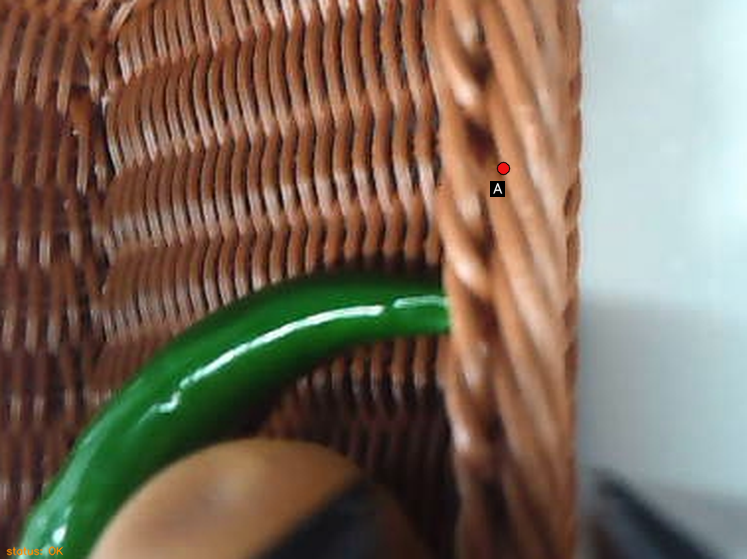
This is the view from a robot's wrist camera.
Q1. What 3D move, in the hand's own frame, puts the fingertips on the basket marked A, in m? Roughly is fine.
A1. Right by 0.00 m, up by 0.05 m, back by 0.00 m

